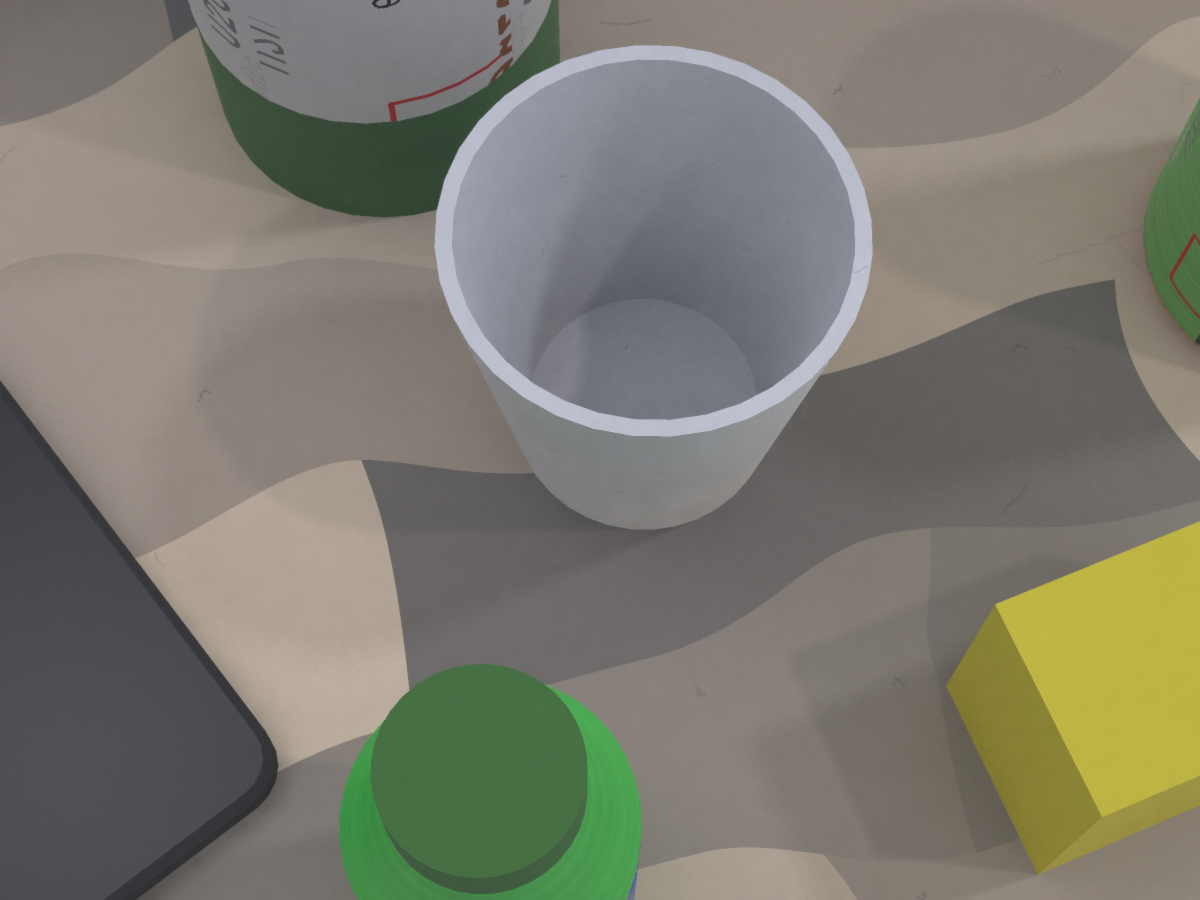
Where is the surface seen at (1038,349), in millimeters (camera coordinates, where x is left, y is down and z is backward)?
(-92, -21, -444)

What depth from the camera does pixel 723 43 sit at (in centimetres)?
47.1

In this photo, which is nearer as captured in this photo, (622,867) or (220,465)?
(622,867)

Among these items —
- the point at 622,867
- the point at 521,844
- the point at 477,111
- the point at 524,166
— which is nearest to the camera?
the point at 521,844

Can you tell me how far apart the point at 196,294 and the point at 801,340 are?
13.4 cm

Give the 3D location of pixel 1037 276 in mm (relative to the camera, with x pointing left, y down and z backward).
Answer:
(-94, -37, -451)

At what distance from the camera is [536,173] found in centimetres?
39.3

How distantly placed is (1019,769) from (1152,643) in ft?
0.132

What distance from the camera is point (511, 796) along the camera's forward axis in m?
0.289

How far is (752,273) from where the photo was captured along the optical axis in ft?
1.372

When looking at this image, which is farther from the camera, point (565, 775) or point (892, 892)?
point (892, 892)

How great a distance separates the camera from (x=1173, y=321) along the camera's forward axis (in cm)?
44.7

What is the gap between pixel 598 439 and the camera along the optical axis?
35.8 cm

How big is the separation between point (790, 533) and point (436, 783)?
0.507ft

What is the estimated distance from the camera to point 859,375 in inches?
17.40

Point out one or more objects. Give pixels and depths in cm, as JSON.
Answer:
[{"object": "cup", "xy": [651, 272], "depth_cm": 43.5}]

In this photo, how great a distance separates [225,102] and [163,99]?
0.087ft

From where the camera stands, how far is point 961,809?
1.340ft
